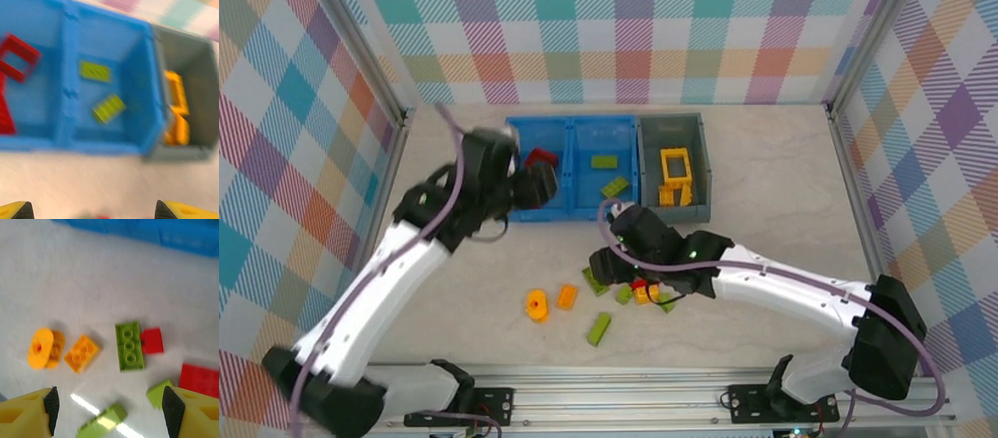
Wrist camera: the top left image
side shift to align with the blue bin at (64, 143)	4.2 centimeters to the left
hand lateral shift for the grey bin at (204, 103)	23.4 centimeters to the right
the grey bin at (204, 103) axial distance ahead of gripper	35.4 centimeters
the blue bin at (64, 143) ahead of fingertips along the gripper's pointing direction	21.3 centimeters
